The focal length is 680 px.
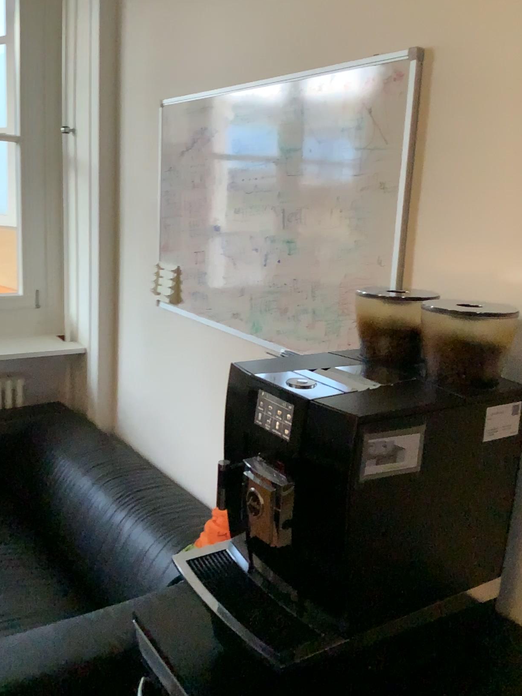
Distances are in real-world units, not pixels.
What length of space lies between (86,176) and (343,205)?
177 cm

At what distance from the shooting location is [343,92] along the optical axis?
148 cm

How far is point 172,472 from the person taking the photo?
239 cm

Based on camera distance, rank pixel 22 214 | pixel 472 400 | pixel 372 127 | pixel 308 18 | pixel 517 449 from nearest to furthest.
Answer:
1. pixel 472 400
2. pixel 517 449
3. pixel 372 127
4. pixel 308 18
5. pixel 22 214

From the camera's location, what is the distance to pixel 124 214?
2653 mm

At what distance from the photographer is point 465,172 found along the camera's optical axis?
4.09 ft

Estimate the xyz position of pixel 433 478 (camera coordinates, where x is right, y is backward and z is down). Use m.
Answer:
(0.26, -1.03, 0.19)

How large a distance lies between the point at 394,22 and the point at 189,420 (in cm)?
139

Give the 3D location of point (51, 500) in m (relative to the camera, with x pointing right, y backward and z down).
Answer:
(-0.76, -2.51, 0.55)

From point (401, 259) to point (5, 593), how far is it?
153cm

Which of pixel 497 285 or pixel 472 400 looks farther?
pixel 497 285

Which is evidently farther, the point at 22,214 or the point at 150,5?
the point at 22,214

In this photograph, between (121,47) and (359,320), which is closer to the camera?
(359,320)

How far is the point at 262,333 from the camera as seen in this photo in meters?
1.85

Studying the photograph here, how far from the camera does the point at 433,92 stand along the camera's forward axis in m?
1.30

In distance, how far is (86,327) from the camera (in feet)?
10.2

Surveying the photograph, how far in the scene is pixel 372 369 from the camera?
4.00ft

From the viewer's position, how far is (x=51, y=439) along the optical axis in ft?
9.05

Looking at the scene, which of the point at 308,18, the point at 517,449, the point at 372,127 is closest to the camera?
the point at 517,449

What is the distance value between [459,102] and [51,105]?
2.32m

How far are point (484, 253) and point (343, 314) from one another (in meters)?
0.41

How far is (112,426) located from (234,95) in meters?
1.55

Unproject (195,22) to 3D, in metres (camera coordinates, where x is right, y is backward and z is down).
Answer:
(-0.20, -2.06, -1.00)
